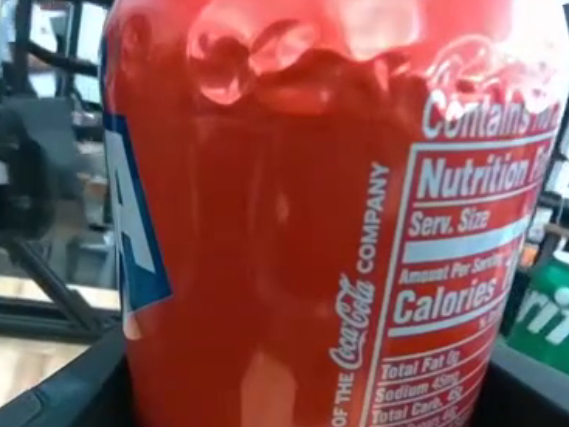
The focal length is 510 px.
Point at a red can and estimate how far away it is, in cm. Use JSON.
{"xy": [334, 118], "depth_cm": 5.4}
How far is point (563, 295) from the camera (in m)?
0.32
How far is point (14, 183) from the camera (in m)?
0.21
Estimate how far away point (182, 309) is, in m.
0.07
